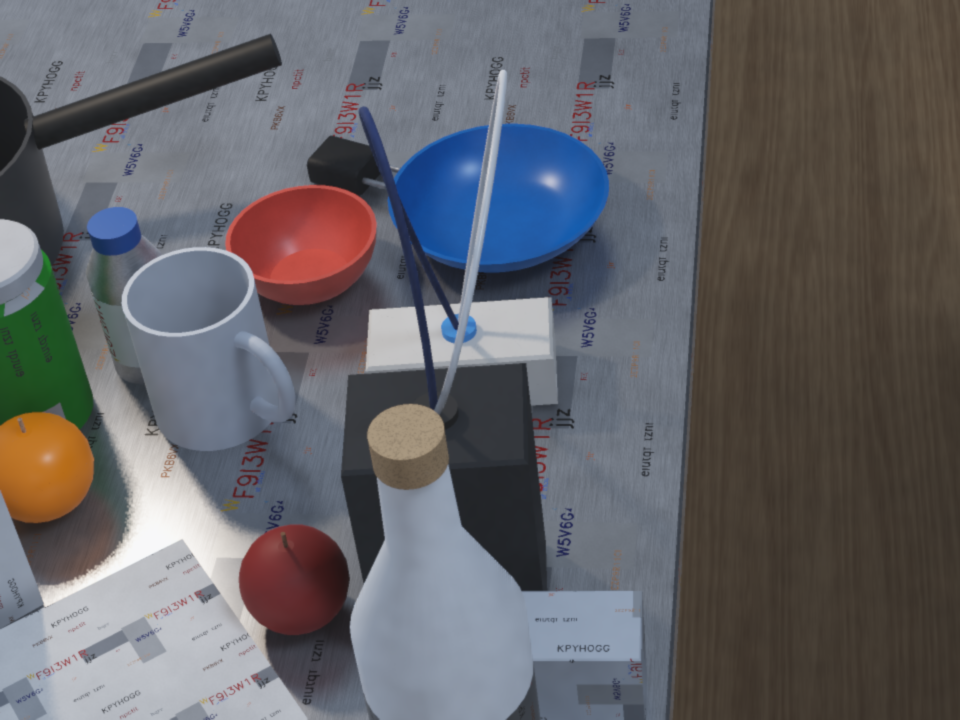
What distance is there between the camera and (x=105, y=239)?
3.843 ft

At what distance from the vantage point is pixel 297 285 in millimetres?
1238

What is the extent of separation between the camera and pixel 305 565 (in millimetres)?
1051

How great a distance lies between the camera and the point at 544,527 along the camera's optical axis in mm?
1124

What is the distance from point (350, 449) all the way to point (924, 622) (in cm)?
127.0

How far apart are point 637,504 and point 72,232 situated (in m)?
0.468

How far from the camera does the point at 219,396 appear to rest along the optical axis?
1.165 m

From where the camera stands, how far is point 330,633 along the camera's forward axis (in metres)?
1.083

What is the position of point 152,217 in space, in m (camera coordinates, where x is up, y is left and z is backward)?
(0.098, 0.226, -1.363)

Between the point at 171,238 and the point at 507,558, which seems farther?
the point at 171,238

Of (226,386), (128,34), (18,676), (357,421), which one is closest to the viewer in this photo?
(357,421)

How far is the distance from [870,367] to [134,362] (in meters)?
1.350

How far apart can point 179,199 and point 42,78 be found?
7.93 inches

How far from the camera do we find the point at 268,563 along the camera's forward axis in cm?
105.3

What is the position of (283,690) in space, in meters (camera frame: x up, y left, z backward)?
(-0.175, 0.104, -1.045)

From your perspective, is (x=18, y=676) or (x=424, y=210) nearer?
(x=18, y=676)

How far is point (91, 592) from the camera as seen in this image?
3.634 feet
